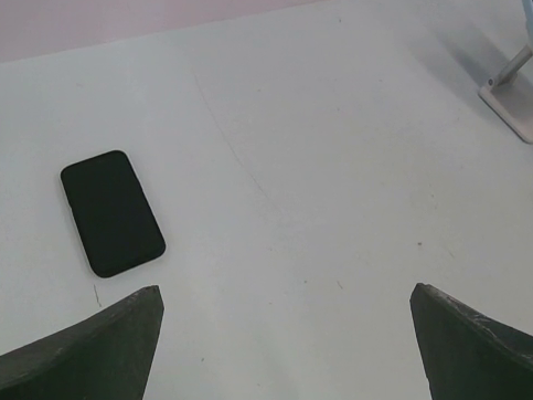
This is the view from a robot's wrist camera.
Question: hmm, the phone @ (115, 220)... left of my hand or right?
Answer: left

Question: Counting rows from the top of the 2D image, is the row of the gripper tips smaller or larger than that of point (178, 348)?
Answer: smaller

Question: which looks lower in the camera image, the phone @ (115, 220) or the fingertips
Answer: the fingertips

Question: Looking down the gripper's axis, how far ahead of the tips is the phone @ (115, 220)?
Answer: 224 mm

